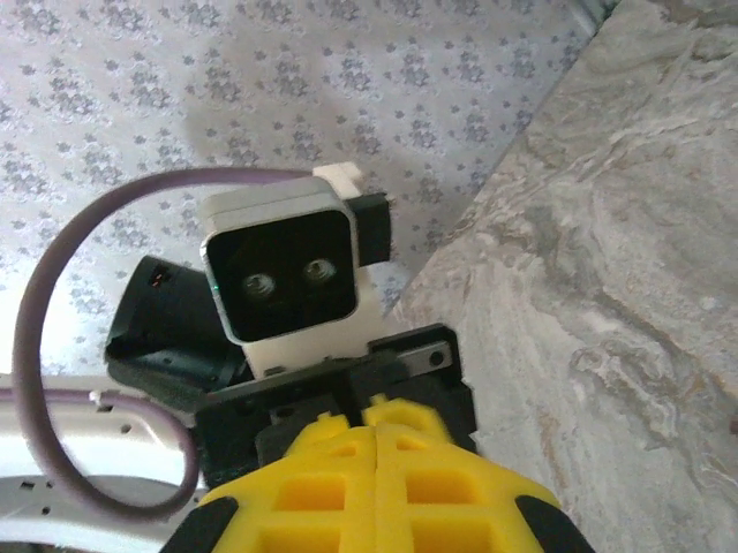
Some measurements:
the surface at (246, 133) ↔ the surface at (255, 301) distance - 52.5 centimeters
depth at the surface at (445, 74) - 63.9 centimeters
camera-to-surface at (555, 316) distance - 43.2 centimeters
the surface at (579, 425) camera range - 36.0 centimeters
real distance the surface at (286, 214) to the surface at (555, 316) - 37.5 centimeters
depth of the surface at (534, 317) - 45.0 centimeters
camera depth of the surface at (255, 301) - 12.4 centimeters
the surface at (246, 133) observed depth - 59.3 centimeters
